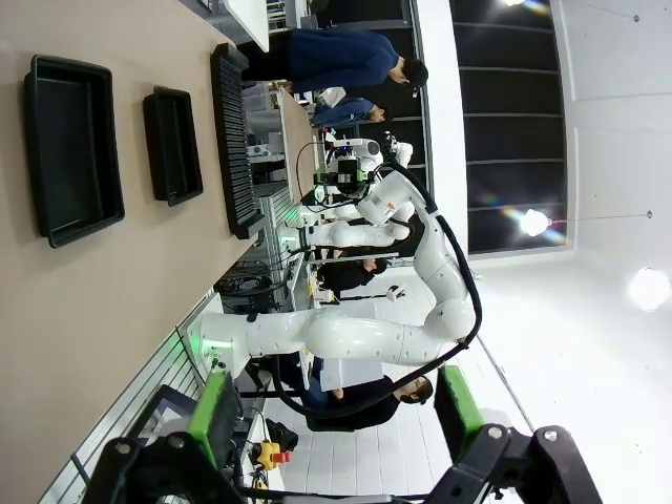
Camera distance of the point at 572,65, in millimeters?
~4547 millimeters.
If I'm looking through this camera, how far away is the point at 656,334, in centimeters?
~315 centimeters.
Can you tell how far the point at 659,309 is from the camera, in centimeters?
~352 centimeters.
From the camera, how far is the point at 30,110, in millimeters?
~250 millimeters.
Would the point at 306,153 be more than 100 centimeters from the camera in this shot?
Yes.
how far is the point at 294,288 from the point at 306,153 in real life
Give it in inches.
~35 inches.
